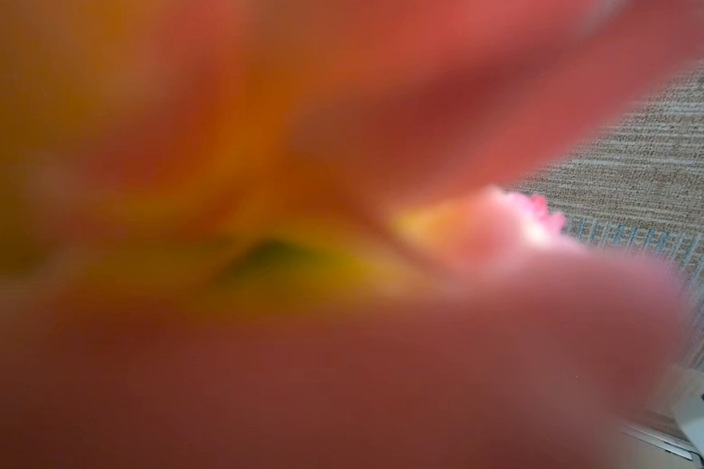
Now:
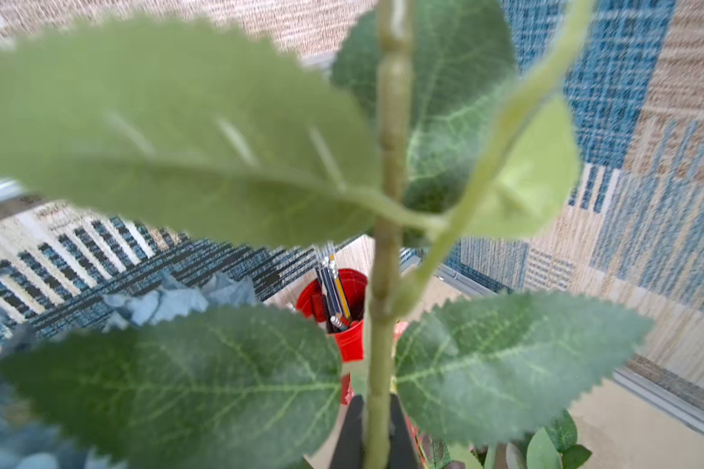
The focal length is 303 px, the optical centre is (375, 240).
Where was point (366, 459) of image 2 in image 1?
moved
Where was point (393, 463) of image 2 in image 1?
moved
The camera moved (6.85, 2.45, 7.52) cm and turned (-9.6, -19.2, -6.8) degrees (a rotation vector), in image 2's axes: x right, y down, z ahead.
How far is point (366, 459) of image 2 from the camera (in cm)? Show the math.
Match in image 1: it moved, so can't triangulate
Estimated depth ≈ 6.9 cm
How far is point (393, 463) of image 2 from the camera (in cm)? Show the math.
Match in image 1: it moved, so can't triangulate
Estimated depth ≈ 6.7 cm
